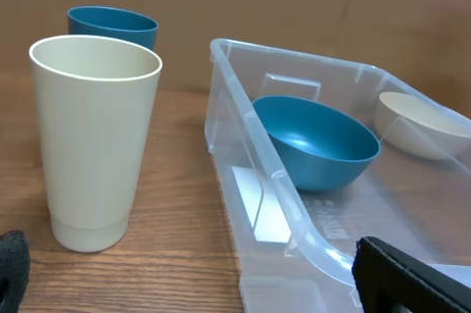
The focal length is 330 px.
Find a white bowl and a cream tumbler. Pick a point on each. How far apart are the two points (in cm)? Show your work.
White bowl: at (430, 135), depth ≈ 39.6 cm
Cream tumbler: at (83, 156), depth ≈ 22.6 cm
Difference in the image plane ≈ 36.0 cm
Depth difference = 39.6 - 22.6 = 17.0 cm
Total distance = sqrt(difference in the image plane^2 + depth difference^2) = sqrt(36.0^2 + 17.0^2) = 39.8 cm
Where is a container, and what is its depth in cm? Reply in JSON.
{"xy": [434, 205], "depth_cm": 37.8}
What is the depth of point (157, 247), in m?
0.305
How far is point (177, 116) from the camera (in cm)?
53.4
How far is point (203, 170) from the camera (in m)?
0.423
